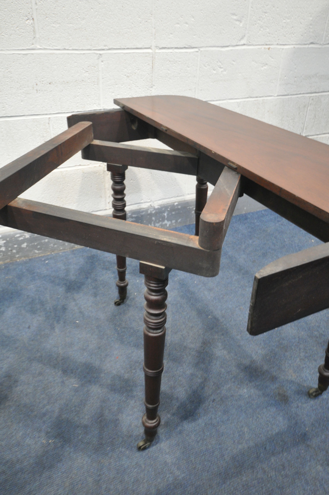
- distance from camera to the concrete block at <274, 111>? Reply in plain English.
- Along the camera's viewing axis, the concrete block at <274, 111> is 248 cm out.
